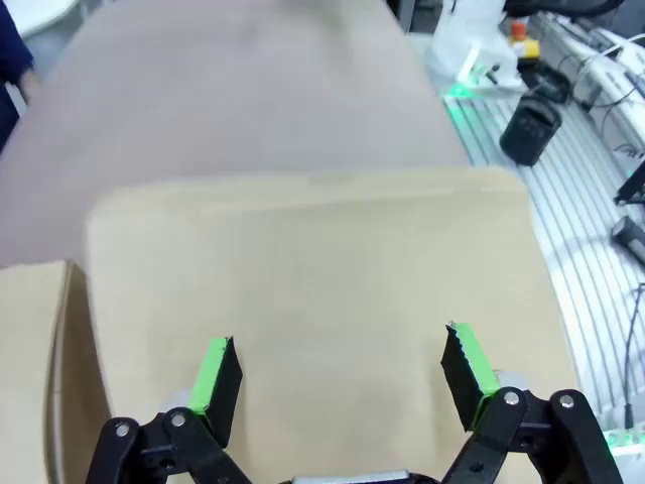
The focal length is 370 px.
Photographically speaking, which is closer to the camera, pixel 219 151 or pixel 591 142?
pixel 219 151

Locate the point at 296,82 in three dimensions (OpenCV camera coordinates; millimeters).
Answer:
(-32, -205, 422)

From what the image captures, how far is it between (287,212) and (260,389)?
8.4cm

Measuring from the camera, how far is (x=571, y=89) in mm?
692

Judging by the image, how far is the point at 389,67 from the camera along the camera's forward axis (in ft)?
1.478

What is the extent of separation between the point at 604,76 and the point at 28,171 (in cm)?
110.6

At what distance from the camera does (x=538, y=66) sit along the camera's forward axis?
71.8cm

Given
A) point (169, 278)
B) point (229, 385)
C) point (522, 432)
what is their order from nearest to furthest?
1. point (522, 432)
2. point (229, 385)
3. point (169, 278)

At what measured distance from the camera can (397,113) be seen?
0.401 m

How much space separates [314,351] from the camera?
15.3 centimetres

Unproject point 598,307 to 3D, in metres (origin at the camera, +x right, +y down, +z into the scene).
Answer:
(0.417, 0.090, 0.437)

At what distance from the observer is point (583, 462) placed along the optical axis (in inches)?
2.35

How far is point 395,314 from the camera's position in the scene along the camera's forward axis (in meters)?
0.163

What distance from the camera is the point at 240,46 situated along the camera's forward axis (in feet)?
1.537

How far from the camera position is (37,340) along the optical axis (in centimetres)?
17.0

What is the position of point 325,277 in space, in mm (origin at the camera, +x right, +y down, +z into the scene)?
(1, 14, 165)

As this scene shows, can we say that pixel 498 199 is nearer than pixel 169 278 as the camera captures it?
No

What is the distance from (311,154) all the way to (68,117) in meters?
0.351

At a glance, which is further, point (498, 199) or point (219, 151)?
point (219, 151)

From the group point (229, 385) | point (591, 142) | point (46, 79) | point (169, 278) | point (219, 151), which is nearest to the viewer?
point (229, 385)

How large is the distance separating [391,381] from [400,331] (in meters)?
0.023

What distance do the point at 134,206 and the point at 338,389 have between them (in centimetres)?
13.6

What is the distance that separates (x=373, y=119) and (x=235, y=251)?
0.945 feet
